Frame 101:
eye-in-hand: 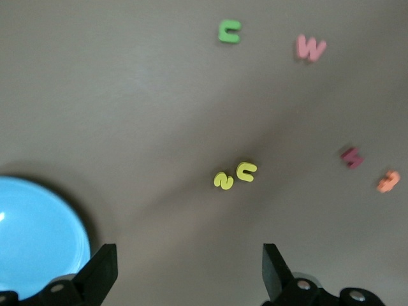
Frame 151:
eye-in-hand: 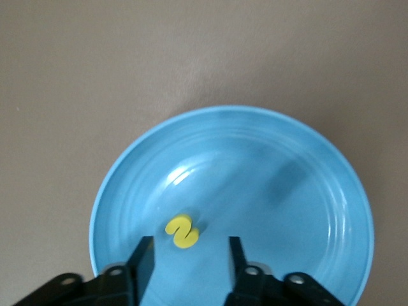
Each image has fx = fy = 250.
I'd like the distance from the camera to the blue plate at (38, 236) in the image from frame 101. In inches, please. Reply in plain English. About 12.9 inches from the camera.
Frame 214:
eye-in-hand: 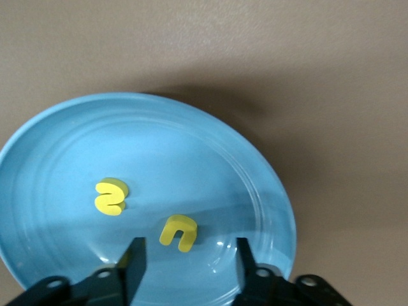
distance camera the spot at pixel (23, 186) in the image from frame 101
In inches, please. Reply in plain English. It's 11.7 inches away.
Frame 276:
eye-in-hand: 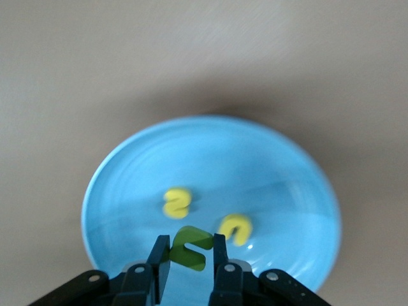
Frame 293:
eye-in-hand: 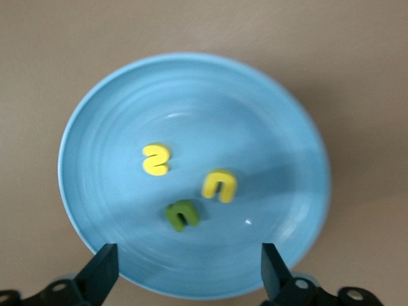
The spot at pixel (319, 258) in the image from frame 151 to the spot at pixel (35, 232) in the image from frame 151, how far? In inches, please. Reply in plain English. Around 8.8 inches, point to point.
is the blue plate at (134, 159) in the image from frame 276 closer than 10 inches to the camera yes
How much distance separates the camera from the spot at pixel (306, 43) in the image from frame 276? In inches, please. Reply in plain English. It's roughly 6.4 inches from the lens.
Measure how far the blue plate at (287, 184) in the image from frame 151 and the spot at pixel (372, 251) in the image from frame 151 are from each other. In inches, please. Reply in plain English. Roughly 2.8 inches.
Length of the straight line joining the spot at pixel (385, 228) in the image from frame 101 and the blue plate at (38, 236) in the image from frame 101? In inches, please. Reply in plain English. Close to 19.4 inches.
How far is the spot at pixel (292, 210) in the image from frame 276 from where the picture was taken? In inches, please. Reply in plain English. Its depth is about 7.6 inches.
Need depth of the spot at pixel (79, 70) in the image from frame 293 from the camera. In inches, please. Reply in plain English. Looks like 7.1 inches.
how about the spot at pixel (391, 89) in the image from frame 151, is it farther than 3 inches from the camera yes
